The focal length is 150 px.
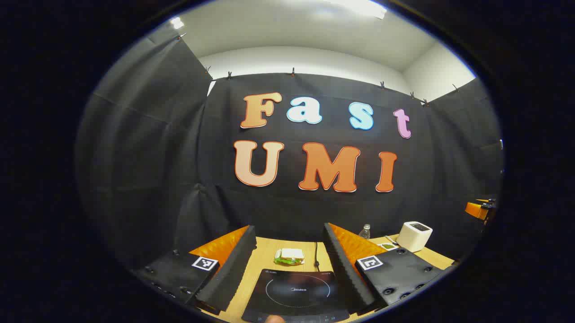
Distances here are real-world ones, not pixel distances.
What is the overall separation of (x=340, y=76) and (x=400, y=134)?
694 millimetres

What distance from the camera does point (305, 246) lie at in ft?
2.184

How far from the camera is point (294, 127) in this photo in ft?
2.826

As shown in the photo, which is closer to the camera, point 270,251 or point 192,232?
point 270,251

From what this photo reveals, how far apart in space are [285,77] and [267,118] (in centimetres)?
42.3

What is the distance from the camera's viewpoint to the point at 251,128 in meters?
0.881

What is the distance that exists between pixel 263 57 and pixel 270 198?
4.147 ft

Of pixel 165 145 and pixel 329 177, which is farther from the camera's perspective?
pixel 329 177

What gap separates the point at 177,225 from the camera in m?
0.570

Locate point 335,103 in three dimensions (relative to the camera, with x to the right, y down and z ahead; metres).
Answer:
(0.328, -0.466, 0.859)

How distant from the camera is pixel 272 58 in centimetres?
89.5

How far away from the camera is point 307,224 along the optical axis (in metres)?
0.805

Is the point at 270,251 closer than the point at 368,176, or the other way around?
the point at 270,251

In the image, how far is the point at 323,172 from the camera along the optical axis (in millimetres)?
819

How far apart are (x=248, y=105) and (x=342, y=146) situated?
70.1 centimetres

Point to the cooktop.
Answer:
(296,293)

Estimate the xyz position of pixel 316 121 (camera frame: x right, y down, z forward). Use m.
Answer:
(0.186, -0.301, 0.859)

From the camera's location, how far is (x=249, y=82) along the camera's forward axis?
91.0 cm
